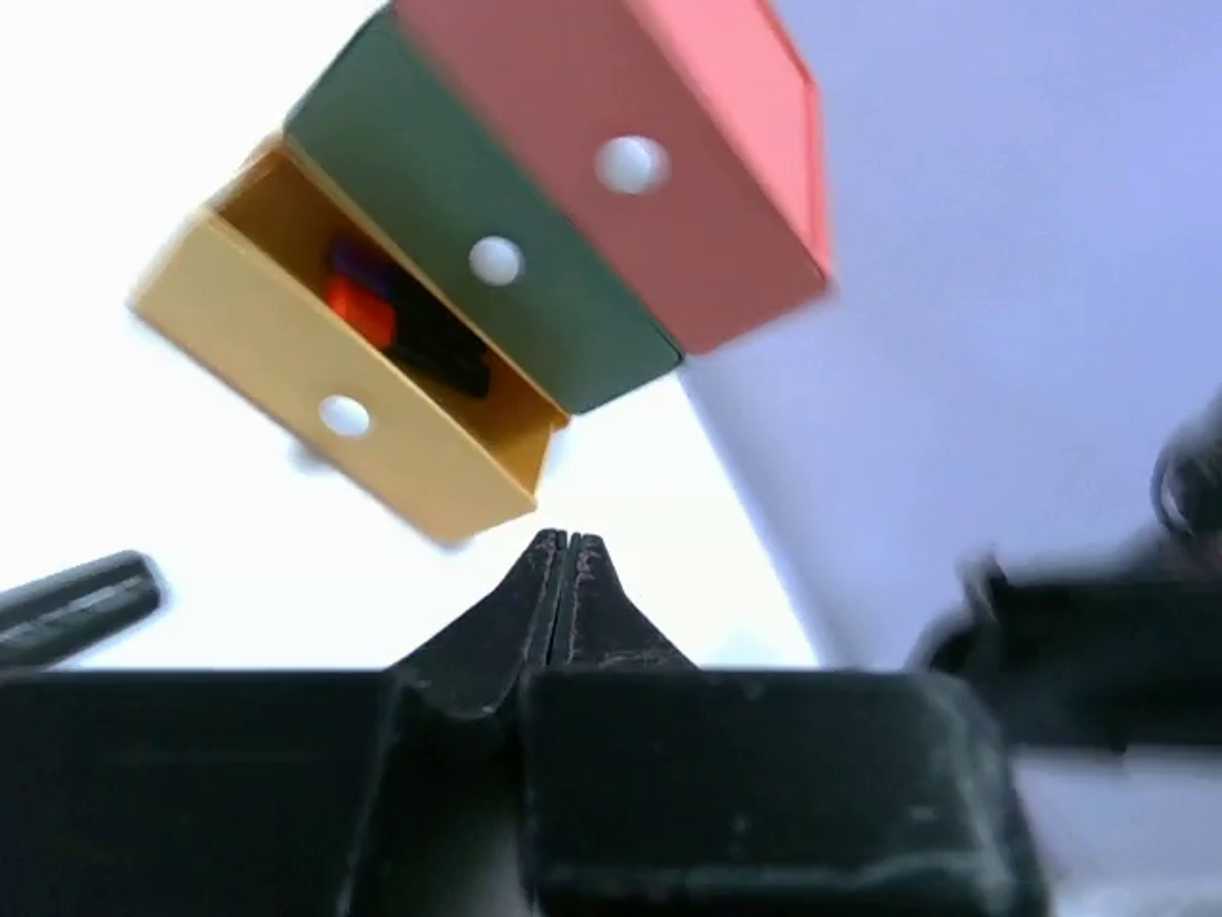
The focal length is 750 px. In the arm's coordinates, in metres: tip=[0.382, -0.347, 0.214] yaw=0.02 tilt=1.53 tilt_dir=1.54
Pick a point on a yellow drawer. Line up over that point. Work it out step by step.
Yellow drawer: pixel (451, 459)
Going straight down, the gripper lands at: (136, 738)
Error right in the image ≈ 0.074 m
Error up in the image ≈ 0.136 m
Image right, in the arm's axes = (cos(yaw), sin(yaw)) = (cos(0.02), sin(0.02)) = (1.000, 0.020)
Image up, in the arm's axes = (-sin(yaw), cos(yaw)) = (-0.020, 1.000)
Move = error right * image right + error up * image up = 0.074 * (1.000, 0.020) + 0.136 * (-0.020, 1.000) = (0.071, 0.137) m
Target = tip + move = (0.382, -0.347) + (0.071, 0.137) = (0.453, -0.210) m
Distance to move = sqrt(0.071^2 + 0.137^2) = 0.154 m
Lined up already (within 0.02 m)? 0.154 >= 0.02, so no
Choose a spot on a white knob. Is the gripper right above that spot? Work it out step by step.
White knob: pixel (631, 163)
Going straight down, the gripper lands at: (136, 738)
Error right in the image ≈ 0.036 m
Error up in the image ≈ 0.187 m
Image right, in the arm's axes = (cos(yaw), sin(yaw)) = (cos(0.02), sin(0.02)) = (1.000, 0.020)
Image up, in the arm's axes = (-sin(yaw), cos(yaw)) = (-0.020, 1.000)
Move = error right * image right + error up * image up = 0.036 * (1.000, 0.020) + 0.187 * (-0.020, 1.000) = (0.032, 0.188) m
Target = tip + move = (0.382, -0.347) + (0.032, 0.188) = (0.414, -0.159) m
Distance to move = sqrt(0.032^2 + 0.188^2) = 0.191 m
Lined up (within 0.02 m)? 0.191 >= 0.02, so no
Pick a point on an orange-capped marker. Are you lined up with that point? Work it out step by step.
Orange-capped marker: pixel (371, 316)
Going straight down, the gripper lands at: (136, 738)
Error right in the image ≈ 0.028 m
Error up in the image ≈ 0.210 m
Image right, in the arm's axes = (cos(yaw), sin(yaw)) = (cos(0.02), sin(0.02)) = (1.000, 0.020)
Image up, in the arm's axes = (-sin(yaw), cos(yaw)) = (-0.020, 1.000)
Move = error right * image right + error up * image up = 0.028 * (1.000, 0.020) + 0.210 * (-0.020, 1.000) = (0.024, 0.211) m
Target = tip + move = (0.382, -0.347) + (0.024, 0.211) = (0.406, -0.136) m
Distance to move = sqrt(0.024^2 + 0.211^2) = 0.212 m
Lined up (within 0.02 m)? 0.212 >= 0.02, so no
